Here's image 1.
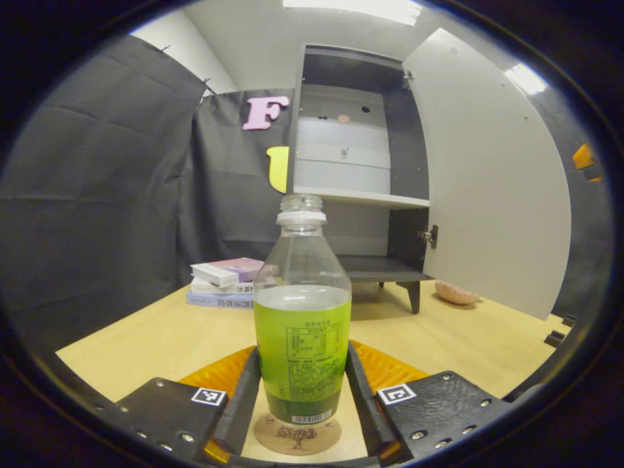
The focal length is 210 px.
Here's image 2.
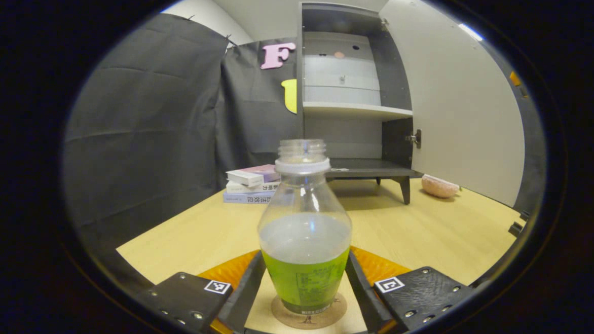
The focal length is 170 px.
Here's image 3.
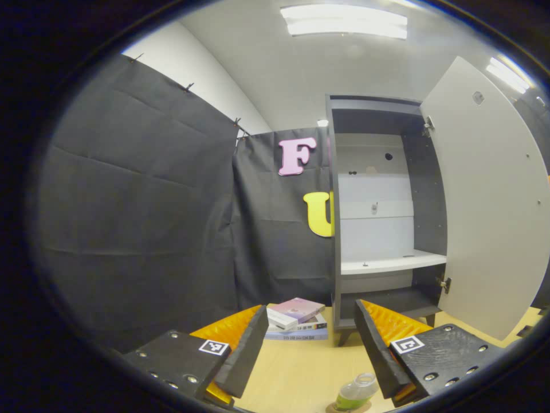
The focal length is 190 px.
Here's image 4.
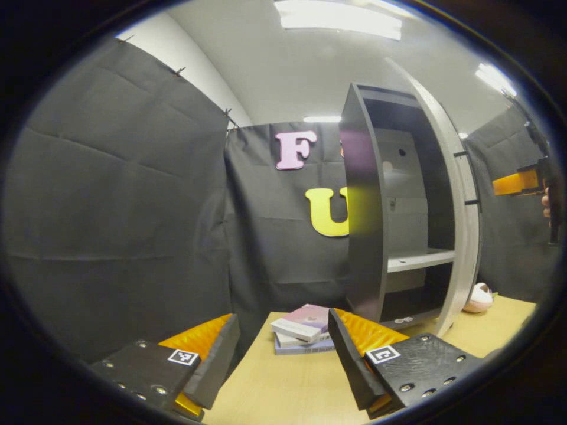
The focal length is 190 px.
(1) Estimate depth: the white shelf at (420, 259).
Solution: 471 millimetres
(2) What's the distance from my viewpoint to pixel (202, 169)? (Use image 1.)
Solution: 1026 millimetres
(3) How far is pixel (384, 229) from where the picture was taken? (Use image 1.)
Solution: 779 millimetres
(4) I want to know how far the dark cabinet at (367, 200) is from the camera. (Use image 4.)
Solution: 546 millimetres
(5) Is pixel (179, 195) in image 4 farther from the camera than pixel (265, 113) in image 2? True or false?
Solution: False
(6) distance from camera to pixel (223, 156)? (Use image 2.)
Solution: 1100 millimetres
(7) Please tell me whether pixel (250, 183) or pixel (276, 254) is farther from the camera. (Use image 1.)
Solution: Pixel (250, 183)
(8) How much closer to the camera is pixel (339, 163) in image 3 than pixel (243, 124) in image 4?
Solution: 1920 millimetres
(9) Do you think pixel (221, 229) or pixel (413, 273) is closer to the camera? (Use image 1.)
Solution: Pixel (413, 273)
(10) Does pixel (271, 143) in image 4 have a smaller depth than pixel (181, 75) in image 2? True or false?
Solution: False
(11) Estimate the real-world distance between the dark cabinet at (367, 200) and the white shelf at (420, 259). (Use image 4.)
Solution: 288 millimetres
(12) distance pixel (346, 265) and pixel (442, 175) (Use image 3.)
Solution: 474 millimetres
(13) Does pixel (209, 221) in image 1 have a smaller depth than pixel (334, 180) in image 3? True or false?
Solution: False
